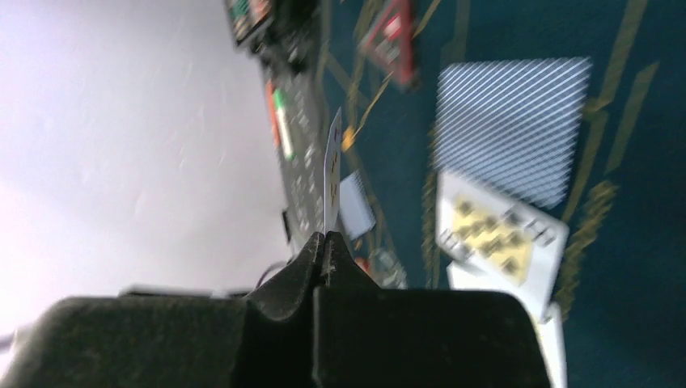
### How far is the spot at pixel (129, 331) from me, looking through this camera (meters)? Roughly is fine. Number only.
0.03

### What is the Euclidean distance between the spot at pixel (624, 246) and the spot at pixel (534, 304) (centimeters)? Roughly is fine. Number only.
7

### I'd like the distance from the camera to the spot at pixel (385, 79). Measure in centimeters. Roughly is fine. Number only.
28

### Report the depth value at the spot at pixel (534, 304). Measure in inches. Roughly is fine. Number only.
8

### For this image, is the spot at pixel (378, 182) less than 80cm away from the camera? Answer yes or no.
Yes

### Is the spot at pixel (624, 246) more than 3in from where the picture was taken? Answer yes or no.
Yes

